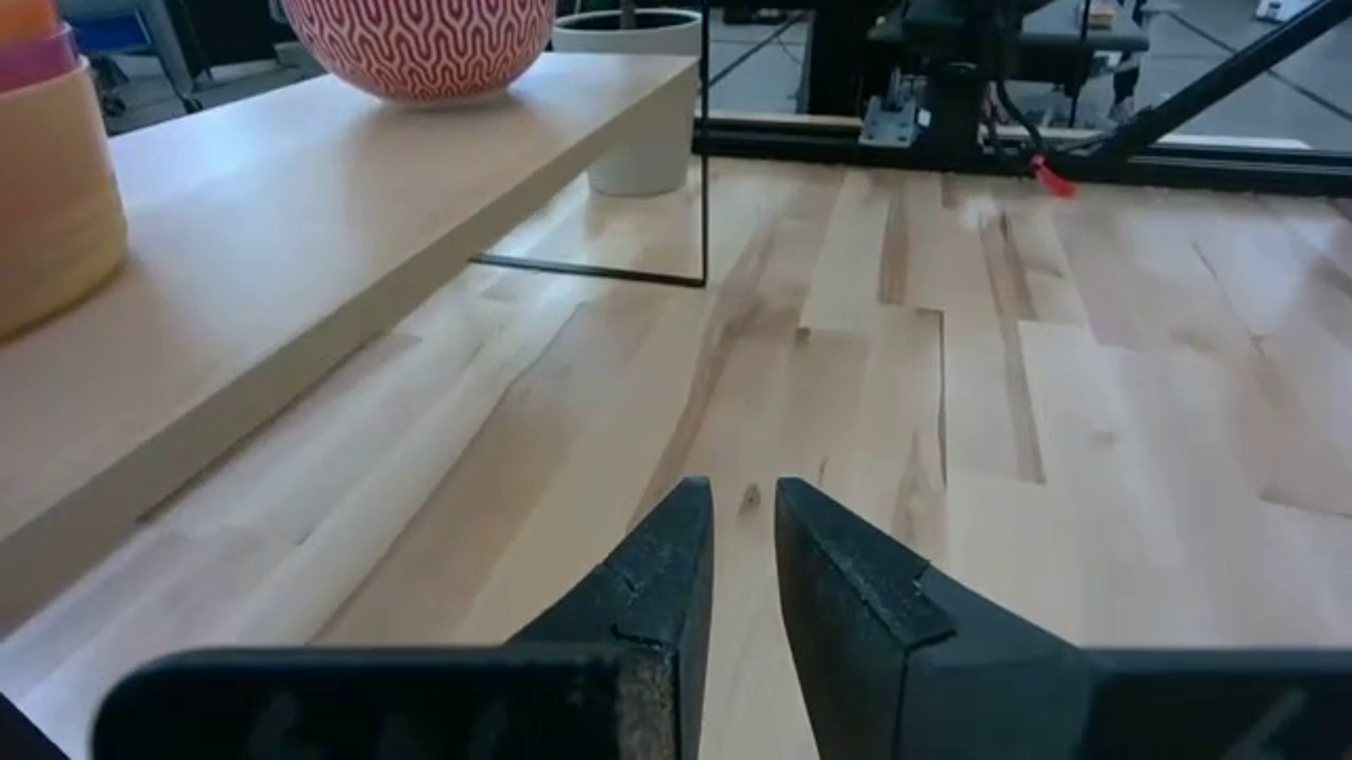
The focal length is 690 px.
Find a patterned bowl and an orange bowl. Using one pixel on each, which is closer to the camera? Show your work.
Patterned bowl: pixel (419, 51), depth ≈ 27.2 cm
Orange bowl: pixel (64, 222), depth ≈ 15.3 cm
Comparison: 15.3 < 27.2
Answer: orange bowl
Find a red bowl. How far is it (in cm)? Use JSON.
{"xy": [39, 60], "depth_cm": 14.9}
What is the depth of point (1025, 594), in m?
0.261
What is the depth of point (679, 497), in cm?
9.8
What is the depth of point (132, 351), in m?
0.144
